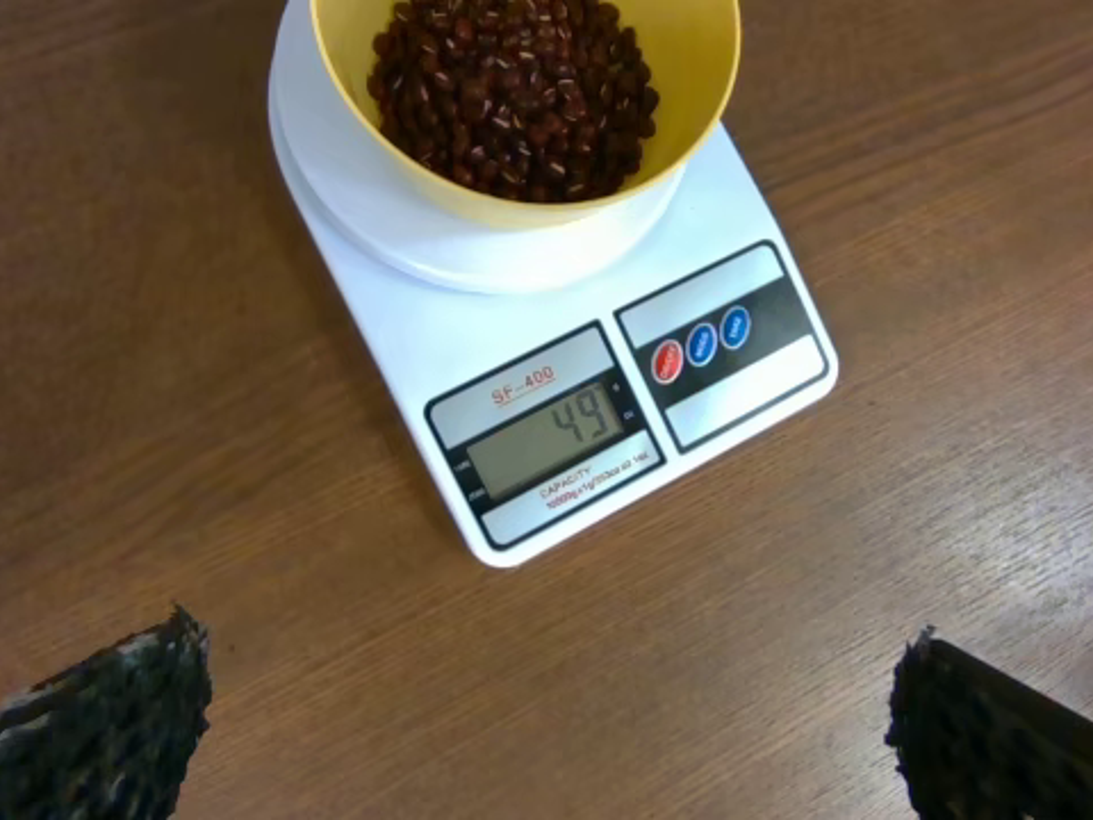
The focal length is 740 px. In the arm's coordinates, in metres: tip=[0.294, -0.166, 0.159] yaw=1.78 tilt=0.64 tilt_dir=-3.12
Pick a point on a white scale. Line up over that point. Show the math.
White scale: pixel (600, 345)
Spot straight below the gripper: (493, 589)
Error right in the image ≈ 0.033 m
Error up in the image ≈ 0.084 m
Image right, in the arm's axes = (cos(yaw), sin(yaw)) = (cos(1.78), sin(1.78)) = (-0.208, 0.978)
Image up, in the arm's axes = (-sin(yaw), cos(yaw)) = (-0.978, -0.208)
Move = error right × image right + error up × image up = 0.033 × (-0.208, 0.978) + 0.084 × (-0.978, -0.208) = (-0.089, 0.015) m
New position = tip + move = (0.294, -0.166) + (-0.089, 0.015) = (0.205, -0.151) m
Length of the move = √((-0.089)² + 0.015²) = 0.090 m
Lined up before the move (within 0.02 m)? 0.090 ≥ 0.02, so no
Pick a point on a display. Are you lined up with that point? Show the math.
Display: pixel (559, 431)
Spot straight below the gripper: (493, 589)
Error right in the image ≈ 0.020 m
Error up in the image ≈ 0.054 m
Image right, in the arm's axes = (cos(yaw), sin(yaw)) = (cos(1.78), sin(1.78)) = (-0.208, 0.978)
Image up, in the arm's axes = (-sin(yaw), cos(yaw)) = (-0.978, -0.208)
Move = error right × image right + error up × image up = 0.020 × (-0.208, 0.978) + 0.054 × (-0.978, -0.208) = (-0.057, 0.008) m
New position = tip + move = (0.294, -0.166) + (-0.057, 0.008) = (0.237, -0.158) m
Length of the move = √((-0.057)² + 0.008²) = 0.058 m
Lined up (within 0.02 m)? 0.058 ≥ 0.02, so no
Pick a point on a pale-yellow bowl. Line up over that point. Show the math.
Pale-yellow bowl: pixel (695, 101)
Spot straight below the gripper: (493, 589)
Error right in the image ≈ 0.053 m
Error up in the image ≈ 0.148 m
Image right, in the arm's axes = (cos(yaw), sin(yaw)) = (cos(1.78), sin(1.78)) = (-0.208, 0.978)
Image up, in the arm's axes = (-sin(yaw), cos(yaw)) = (-0.978, -0.208)
Move = error right × image right + error up × image up = 0.053 × (-0.208, 0.978) + 0.148 × (-0.978, -0.208) = (-0.156, 0.021) m
New position = tip + move = (0.294, -0.166) + (-0.156, 0.021) = (0.138, -0.145) m
Length of the move = √((-0.156)² + 0.021²) = 0.157 m
Lined up before the move (within 0.02 m)? 0.157 ≥ 0.02, so no
